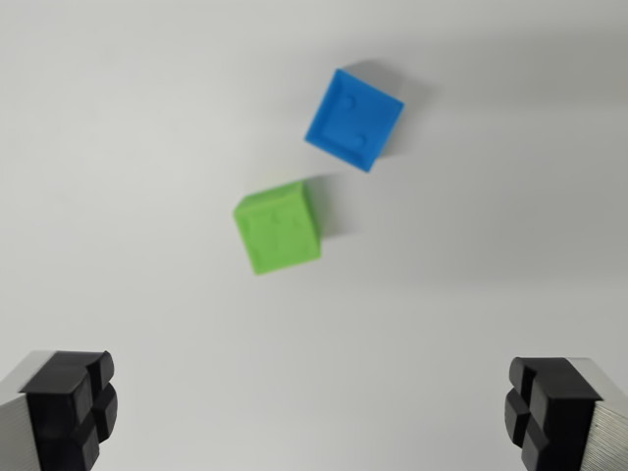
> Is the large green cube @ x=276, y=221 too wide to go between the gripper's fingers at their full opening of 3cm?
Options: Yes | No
Yes
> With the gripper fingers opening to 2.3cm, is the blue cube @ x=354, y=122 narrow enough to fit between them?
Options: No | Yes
No
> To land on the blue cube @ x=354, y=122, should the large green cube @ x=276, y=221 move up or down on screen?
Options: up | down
up
